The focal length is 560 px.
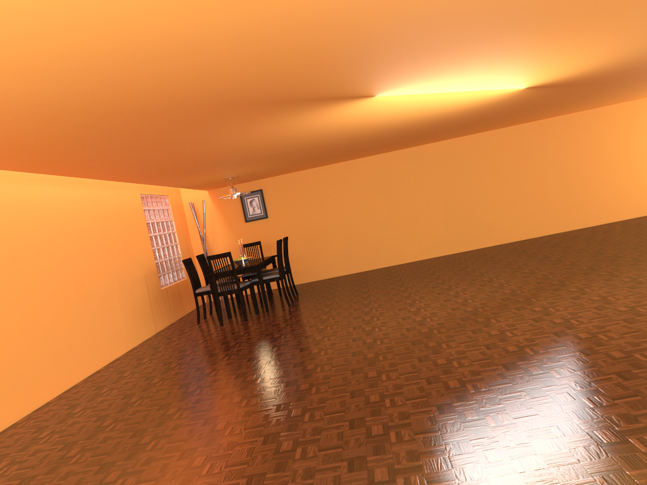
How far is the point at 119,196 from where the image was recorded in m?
6.45

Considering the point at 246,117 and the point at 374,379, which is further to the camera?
the point at 246,117

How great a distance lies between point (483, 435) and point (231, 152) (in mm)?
3554

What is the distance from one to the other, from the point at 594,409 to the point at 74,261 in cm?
450

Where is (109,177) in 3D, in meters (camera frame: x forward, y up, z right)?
(5.04, 0.59, -1.92)

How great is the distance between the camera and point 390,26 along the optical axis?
7.68ft

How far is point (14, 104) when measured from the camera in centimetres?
234

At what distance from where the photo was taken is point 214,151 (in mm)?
4821

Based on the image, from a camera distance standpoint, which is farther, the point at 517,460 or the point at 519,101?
the point at 519,101

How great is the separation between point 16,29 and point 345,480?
1.88 metres

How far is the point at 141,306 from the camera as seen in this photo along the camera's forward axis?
6.45m

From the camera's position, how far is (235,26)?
6.46 feet

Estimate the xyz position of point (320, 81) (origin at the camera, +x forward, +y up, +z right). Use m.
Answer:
(3.06, 0.88, -0.02)

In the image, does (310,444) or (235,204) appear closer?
(310,444)

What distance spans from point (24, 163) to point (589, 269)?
474 cm

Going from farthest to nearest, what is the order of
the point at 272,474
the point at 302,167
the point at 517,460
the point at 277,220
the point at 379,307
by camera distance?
the point at 277,220, the point at 302,167, the point at 379,307, the point at 272,474, the point at 517,460

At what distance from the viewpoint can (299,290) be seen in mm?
8003

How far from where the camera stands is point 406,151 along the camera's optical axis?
27.9 ft

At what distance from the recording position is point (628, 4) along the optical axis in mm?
2763

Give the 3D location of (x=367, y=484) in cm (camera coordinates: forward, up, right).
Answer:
(206, -89, 16)

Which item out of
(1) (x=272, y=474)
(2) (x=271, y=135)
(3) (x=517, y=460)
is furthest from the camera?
(2) (x=271, y=135)

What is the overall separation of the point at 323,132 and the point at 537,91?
2.05 m

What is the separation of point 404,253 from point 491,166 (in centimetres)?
185
